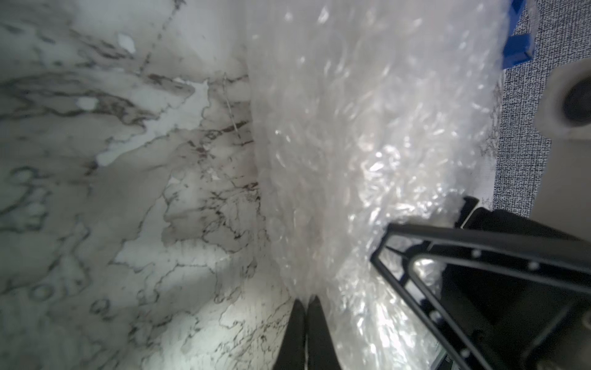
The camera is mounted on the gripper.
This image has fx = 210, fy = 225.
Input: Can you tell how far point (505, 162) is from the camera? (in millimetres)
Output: I'd estimate 488mm.
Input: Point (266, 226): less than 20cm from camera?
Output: Yes.
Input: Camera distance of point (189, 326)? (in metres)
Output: That's 0.092m.
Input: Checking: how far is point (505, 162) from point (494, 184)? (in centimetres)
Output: Close to 5.3cm.
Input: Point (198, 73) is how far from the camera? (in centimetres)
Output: The depth is 8.5cm.
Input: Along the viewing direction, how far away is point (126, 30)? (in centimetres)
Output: The depth is 7.0cm.
